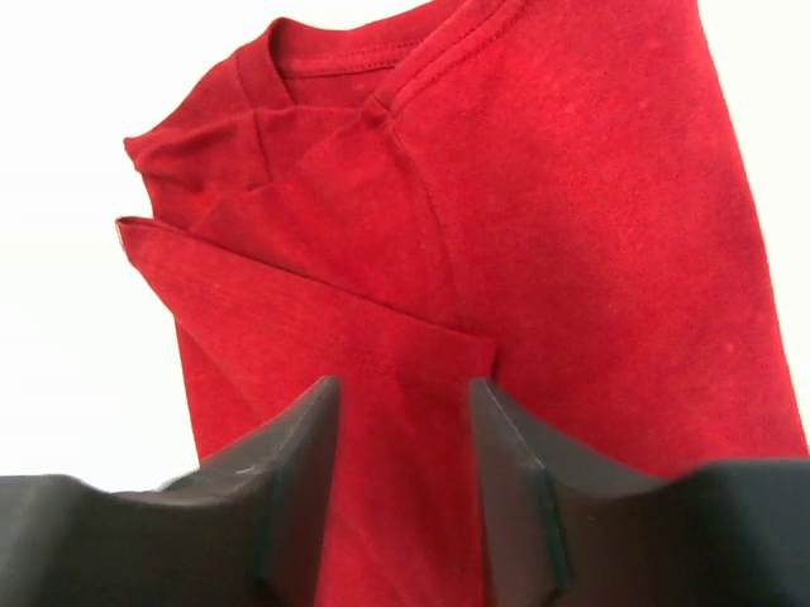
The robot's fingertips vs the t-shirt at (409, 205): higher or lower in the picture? Lower.
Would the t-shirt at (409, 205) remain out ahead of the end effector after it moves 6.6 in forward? No.
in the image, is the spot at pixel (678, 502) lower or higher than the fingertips Lower.
